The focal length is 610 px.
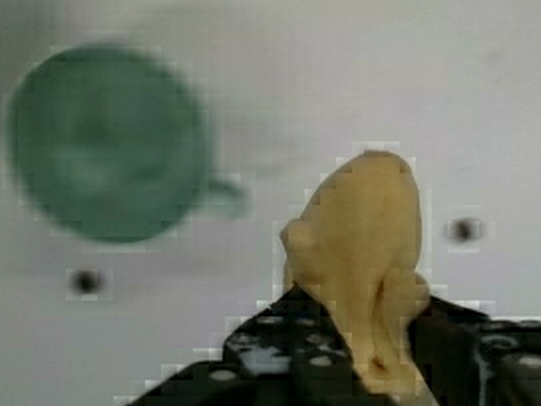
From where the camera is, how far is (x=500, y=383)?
12.1 centimetres

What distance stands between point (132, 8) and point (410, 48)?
0.20 metres

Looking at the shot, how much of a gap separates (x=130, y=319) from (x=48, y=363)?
0.06 m

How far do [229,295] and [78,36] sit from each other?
0.697ft

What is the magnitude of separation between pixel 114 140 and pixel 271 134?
111 millimetres

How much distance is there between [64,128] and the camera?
1.403 feet

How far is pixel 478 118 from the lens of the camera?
442 mm

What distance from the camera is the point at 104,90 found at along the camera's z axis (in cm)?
42.6

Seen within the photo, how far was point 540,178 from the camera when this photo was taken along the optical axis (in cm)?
43.5

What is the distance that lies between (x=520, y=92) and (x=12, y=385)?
1.329ft

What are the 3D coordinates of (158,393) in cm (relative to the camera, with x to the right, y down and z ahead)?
(-1.9, 3.2, 10.3)

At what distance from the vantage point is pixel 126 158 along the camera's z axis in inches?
16.93

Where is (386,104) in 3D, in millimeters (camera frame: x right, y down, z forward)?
(83, -70, 442)

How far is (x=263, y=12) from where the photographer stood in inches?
17.14

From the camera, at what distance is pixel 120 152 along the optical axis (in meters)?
0.43

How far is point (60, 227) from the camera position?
42.4cm

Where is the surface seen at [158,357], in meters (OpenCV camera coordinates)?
(-0.076, 0.104, 0.414)

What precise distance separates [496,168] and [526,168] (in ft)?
0.07
